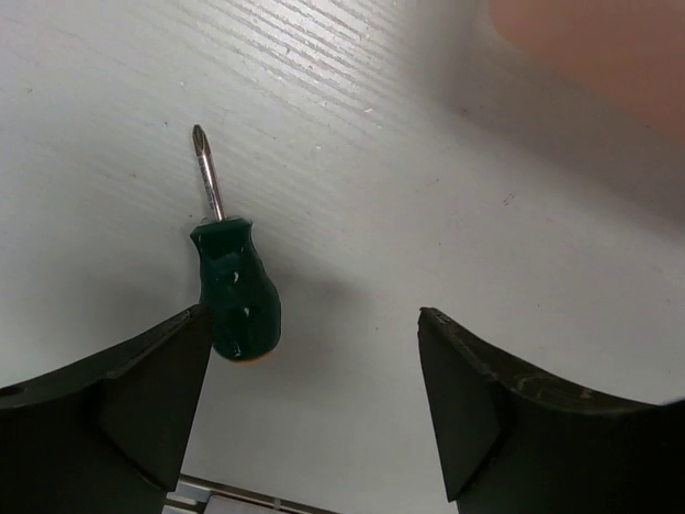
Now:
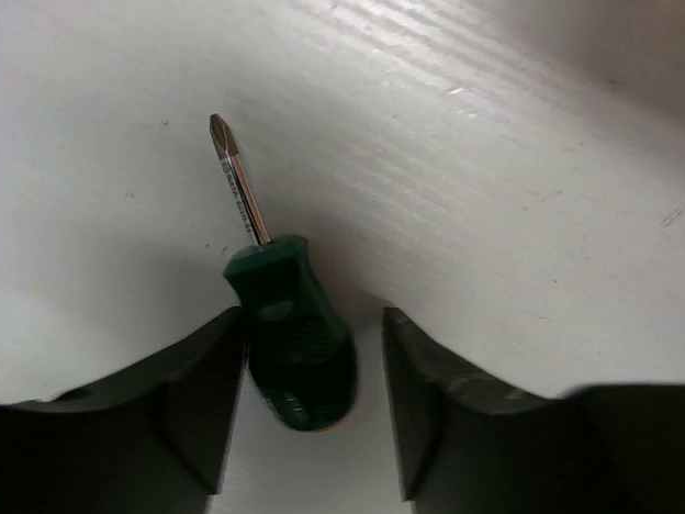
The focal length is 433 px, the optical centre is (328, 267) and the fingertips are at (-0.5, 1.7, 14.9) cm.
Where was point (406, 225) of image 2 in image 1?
[333, 205]
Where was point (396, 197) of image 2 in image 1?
[326, 183]
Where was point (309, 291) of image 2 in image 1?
[250, 256]
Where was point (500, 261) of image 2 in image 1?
[400, 230]
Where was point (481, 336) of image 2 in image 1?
[391, 288]
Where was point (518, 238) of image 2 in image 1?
[412, 213]
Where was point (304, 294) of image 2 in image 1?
[247, 258]
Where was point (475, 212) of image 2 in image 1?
[382, 194]
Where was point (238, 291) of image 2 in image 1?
[199, 250]
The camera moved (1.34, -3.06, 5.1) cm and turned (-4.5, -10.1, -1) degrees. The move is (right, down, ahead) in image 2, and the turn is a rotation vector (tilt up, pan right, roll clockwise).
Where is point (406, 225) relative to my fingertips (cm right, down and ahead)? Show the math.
In image 1: (333, 205)
Lens distortion: small
With the camera's turn undone = (333, 205) rotated by (4.5, 10.1, 1) degrees = (412, 169)
Disparity in y = 169 − 225 = -56 px
Pixels from centre = 169 − 267 = -98 px
Depth = (focal length × move down − pixels from centre × move ahead) / disparity = (433 × (-3.06) − (-98) × 5.1) / (-56) = (-1324.98 − (-499.8)) / (-56) = -825.18 / (-56) = 14.7 cm
Right of the camera = (x − centre x) × depth / focal length = (406 − 328) × 14.7 / 433 = 2.6 cm
Down from the camera = (y − centre y) × depth / focal length = (225 − 267) × 14.7 / 433 = -1.4 cm
Offset = (right, down, depth) − fingertips = (2.6, -1.4, 14.7) − (-0.5, 1.7, 14.9) = (3.1, -3.1, -0.2) cm
Between the fingers? no
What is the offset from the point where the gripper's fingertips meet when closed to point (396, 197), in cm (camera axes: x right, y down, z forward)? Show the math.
In image 1: (326, 183)
Lens distortion: small
With the camera's turn undone = (326, 183) rotated by (4.5, 10.1, 1) degrees = (406, 146)
Disparity in y = 146 − 197 = -51 px
Pixels from centre = 146 − 267 = -121 px
Depth = (focal length × move down − pixels from centre × move ahead) / disparity = (433 × (-3.06) − (-121) × 5.1) / (-51) = (-1324.98 − (-617.1)) / (-51) = -707.88 / (-51) = 13.9 cm
Right of the camera = (x − centre x) × depth / focal length = (396 − 328) × 13.9 / 433 = 2.2 cm
Down from the camera = (y − centre y) × depth / focal length = (197 − 267) × 13.9 / 433 = -2.2 cm
Offset = (right, down, depth) − fingertips = (2.2, -2.2, 13.9) − (-0.5, 1.7, 14.9) = (2.7, -3.9, -1.0) cm
Between the fingers? no
